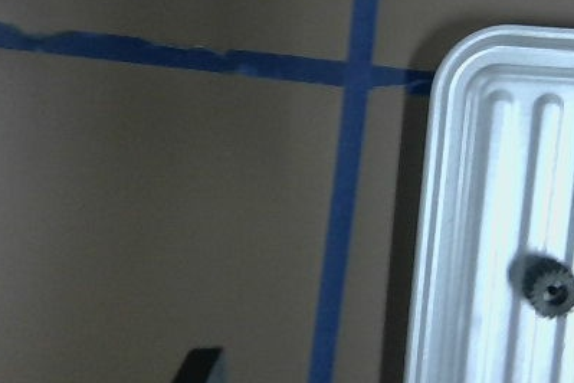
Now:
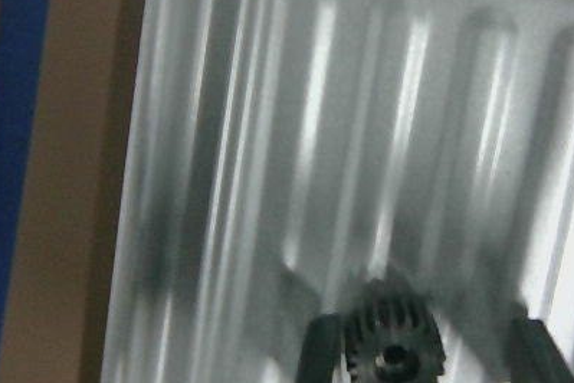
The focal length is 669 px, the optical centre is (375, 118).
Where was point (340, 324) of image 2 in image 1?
[530, 277]
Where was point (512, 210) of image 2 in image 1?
out of view
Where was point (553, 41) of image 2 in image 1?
out of view
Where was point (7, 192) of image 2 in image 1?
[347, 220]
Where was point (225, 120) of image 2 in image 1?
[463, 170]
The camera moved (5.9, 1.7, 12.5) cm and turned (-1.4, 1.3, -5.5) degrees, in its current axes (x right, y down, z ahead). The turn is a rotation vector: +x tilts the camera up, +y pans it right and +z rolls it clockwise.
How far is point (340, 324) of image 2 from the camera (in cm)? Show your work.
Match in image 1: (530, 277)
Lens distortion: small
Without the rotation = (530, 277) rotated by (1.4, -1.3, 5.5) degrees = (498, 272)
Shift in x = 498 − 340 = 158 px
Pixels from centre = 498 − 375 = 123 px
Depth = (focal length × move right − pixels from centre × move ahead) ÷ shift = (669 × 5.9 − 123 × 12.5) ÷ 158 = (3947.1 − 1537.5) ÷ 158 = 2409.6 ÷ 158 = 15.3 cm
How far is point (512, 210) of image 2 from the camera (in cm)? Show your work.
Match in image 1: out of view, so can't triangulate
Depth ≈ 15.0 cm
